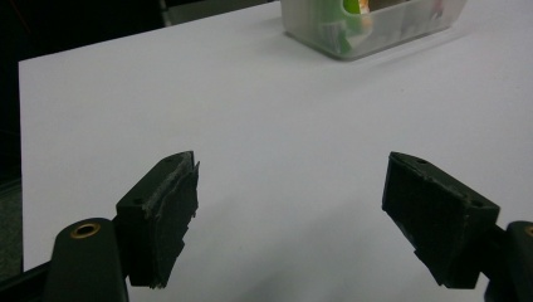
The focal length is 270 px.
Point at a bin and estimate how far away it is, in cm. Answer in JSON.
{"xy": [327, 38], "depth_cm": 29.9}
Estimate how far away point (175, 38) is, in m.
0.376
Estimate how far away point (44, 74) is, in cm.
30.7
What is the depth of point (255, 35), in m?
0.372
